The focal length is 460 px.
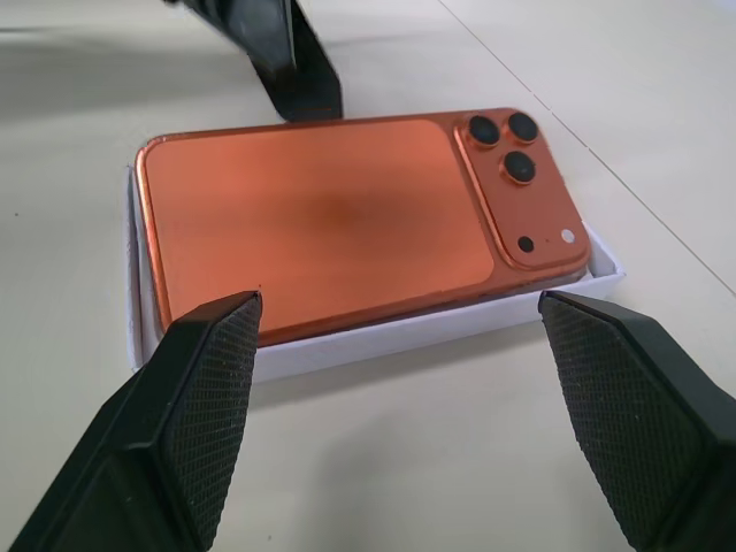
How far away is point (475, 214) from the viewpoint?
177 millimetres

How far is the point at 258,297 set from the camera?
9.9cm

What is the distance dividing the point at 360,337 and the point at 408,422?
0.03 m

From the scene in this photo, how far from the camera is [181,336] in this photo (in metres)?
0.07

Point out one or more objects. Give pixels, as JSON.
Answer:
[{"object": "phone", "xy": [321, 219]}]

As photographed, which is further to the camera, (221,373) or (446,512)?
(446,512)

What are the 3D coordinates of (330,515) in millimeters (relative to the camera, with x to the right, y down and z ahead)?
(-8, 64, 119)

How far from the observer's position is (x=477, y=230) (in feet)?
0.57

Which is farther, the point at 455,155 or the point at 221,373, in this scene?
the point at 455,155

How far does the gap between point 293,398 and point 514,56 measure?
323 millimetres

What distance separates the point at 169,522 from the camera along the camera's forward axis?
60 mm

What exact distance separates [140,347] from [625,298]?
0.19 m

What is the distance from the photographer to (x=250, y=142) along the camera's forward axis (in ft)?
0.53

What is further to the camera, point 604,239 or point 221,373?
point 604,239

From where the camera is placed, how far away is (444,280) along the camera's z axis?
0.528ft

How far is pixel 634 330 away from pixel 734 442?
2.1 cm

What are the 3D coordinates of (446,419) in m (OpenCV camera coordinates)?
(0.027, 0.046, 0.146)

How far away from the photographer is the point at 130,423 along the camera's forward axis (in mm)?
58
